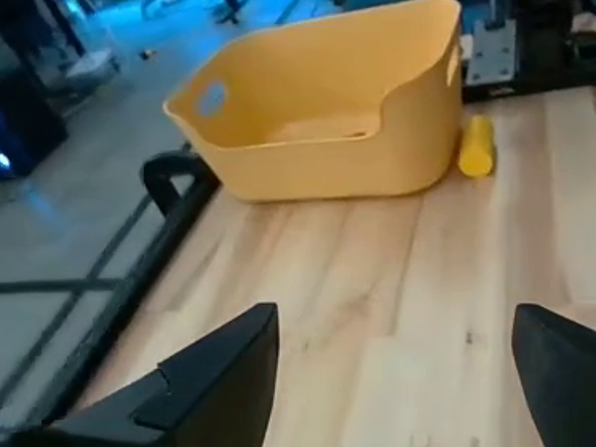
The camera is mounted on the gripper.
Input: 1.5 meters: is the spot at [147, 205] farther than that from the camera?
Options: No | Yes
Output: Yes
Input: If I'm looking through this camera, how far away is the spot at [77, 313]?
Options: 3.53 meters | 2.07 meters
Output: 2.07 meters
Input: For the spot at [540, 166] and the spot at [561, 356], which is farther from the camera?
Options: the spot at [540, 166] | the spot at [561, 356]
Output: the spot at [540, 166]
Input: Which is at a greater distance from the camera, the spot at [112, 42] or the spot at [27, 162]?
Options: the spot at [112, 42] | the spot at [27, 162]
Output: the spot at [112, 42]
